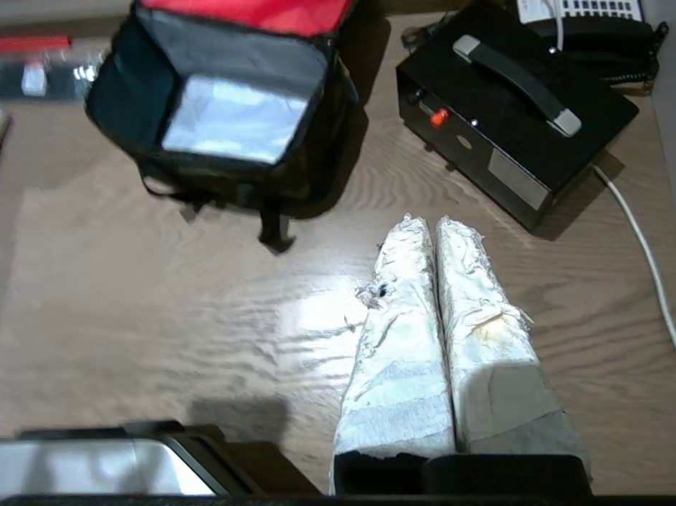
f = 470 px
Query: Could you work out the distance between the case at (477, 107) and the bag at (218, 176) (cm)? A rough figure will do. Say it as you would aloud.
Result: Thirty-six centimetres
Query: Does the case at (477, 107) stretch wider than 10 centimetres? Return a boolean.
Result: True
